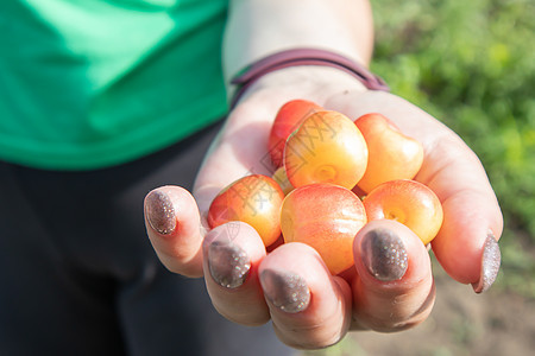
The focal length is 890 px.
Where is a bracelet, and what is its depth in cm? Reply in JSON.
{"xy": [303, 59], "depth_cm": 33.6}
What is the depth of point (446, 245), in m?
0.264
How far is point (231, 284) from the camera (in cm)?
24.9
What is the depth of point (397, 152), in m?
0.288
